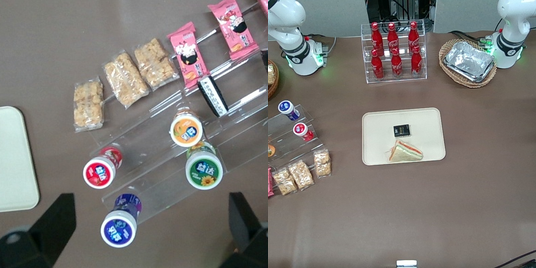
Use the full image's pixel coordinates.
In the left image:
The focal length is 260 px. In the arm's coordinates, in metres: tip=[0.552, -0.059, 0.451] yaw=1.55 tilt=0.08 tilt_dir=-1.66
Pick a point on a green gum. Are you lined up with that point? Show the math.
Green gum: at (204, 170)
Where the gripper would land: (180, 114)
Offset right in the image ≈ 0.039 m
Offset up in the image ≈ -0.074 m
Image right, in the arm's axes = (cos(yaw), sin(yaw)) = (cos(1.55), sin(1.55)) = (0.021, 1.000)
Image up, in the arm's axes = (-sin(yaw), cos(yaw)) = (-1.000, 0.021)
Move = offset right · image right + offset up · image up = 0.039 · (0.021, 1.000) + (-0.074) · (-1.000, 0.021) = (0.075, 0.037) m
Goal = tip + move = (0.552, -0.059) + (0.075, 0.037) = (0.627, -0.022) m
Length of the move = √(0.075² + 0.037²) = 0.084 m
Lined up (within 0.02 m)? 0.084 ≥ 0.02, so no
